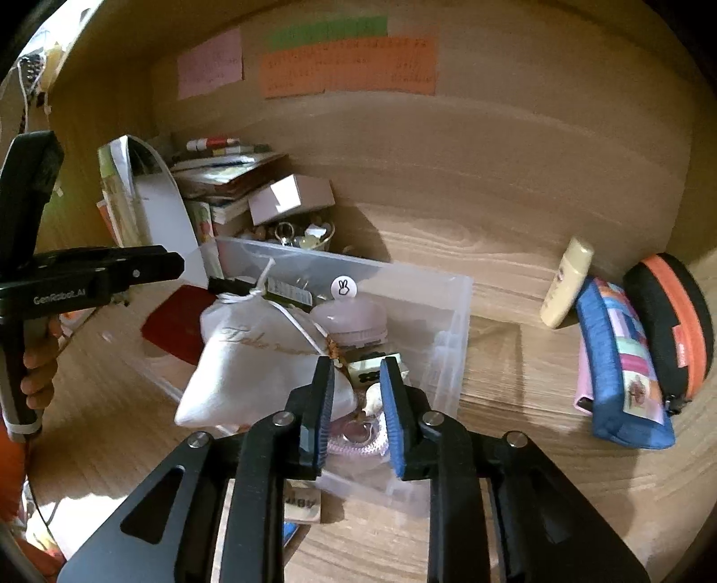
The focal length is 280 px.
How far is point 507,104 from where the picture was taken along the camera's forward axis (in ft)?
0.608

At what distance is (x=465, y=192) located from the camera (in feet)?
0.853

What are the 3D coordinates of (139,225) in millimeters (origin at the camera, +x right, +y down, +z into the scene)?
(-316, -107, 307)

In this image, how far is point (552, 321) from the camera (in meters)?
0.248

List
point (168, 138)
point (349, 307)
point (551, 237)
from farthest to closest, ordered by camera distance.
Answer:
point (168, 138) → point (551, 237) → point (349, 307)

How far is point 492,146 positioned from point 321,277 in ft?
0.694

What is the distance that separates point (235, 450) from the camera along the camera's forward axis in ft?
0.220

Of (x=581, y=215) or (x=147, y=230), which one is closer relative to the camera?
(x=581, y=215)

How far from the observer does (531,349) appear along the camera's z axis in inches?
9.25

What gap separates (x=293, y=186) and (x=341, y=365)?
0.185 metres

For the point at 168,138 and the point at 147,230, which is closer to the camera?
the point at 147,230

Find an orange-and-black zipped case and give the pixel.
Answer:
[672, 323]

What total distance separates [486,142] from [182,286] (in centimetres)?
30.6

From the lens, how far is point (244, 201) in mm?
285

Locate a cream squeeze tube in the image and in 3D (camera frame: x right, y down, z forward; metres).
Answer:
(565, 283), at (0.212, -0.015, 0.220)

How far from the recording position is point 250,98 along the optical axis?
0.893ft

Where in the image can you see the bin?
(448,314)

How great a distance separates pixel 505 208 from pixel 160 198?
15.57 inches

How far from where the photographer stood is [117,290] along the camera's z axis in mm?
122

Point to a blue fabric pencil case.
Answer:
[623,363]

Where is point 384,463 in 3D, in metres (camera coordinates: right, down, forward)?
(0.020, 0.107, 0.157)

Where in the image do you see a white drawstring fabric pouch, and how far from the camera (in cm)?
(251, 359), 12.6 cm
